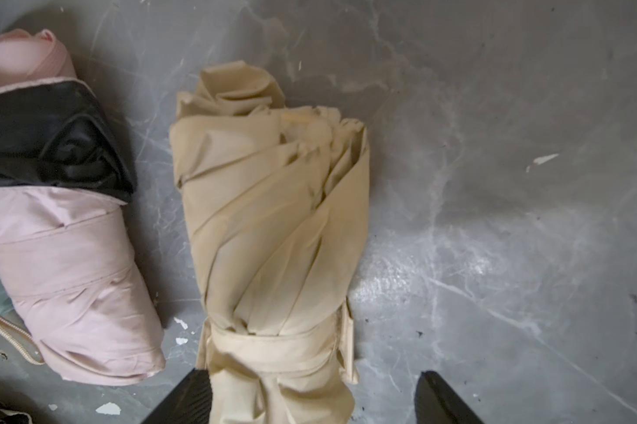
Operator: How far to the left or right of where the gripper is pointing is the tan fabric umbrella @ (270, 166)?
Robot: 13 mm to the left
Operator: Tell me whether the jaws would still fall short of the tan fabric umbrella @ (270, 166) once pushed 20 mm along their axis.
A: No
B: Yes
Robot: B
